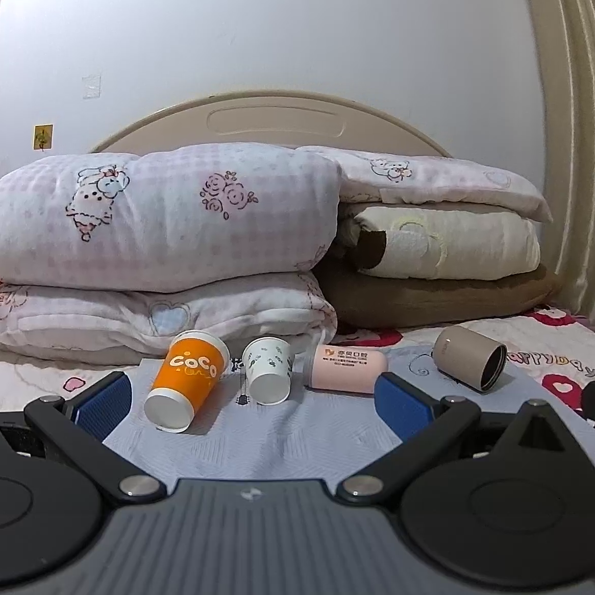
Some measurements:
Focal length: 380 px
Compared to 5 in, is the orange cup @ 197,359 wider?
no

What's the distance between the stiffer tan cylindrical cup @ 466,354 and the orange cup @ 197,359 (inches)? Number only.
14.9

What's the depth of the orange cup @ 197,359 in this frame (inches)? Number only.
18.8

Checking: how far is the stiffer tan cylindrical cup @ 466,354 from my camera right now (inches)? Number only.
18.8

